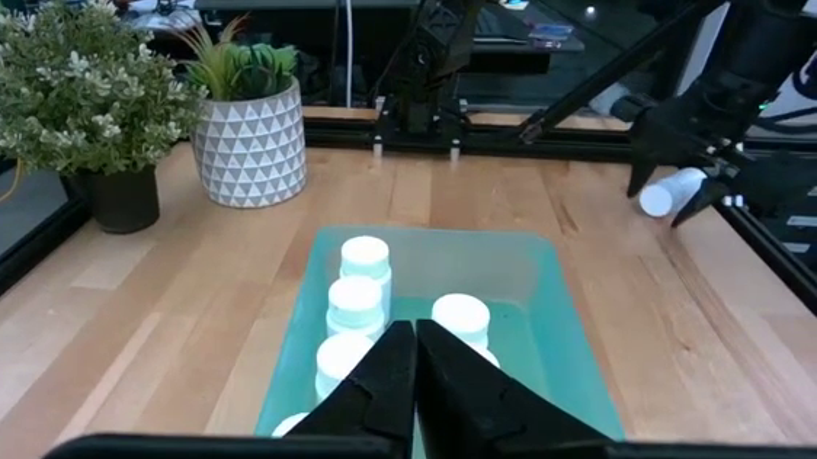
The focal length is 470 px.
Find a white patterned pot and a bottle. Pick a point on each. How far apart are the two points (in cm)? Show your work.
White patterned pot: pixel (250, 145), depth ≈ 51.0 cm
Bottle: pixel (353, 314), depth ≈ 31.2 cm
Gap across the image ≈ 19.6 cm
Depth gap = 51.0 − 31.2 = 19.8 cm
Total distance = √(gap across the image² + depth gap²) = √(19.6² + 19.8²) = 27.9 cm
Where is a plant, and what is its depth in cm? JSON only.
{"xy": [79, 98], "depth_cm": 38.8}
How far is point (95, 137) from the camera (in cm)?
40.2
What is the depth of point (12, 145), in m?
0.40
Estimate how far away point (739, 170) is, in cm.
43.5
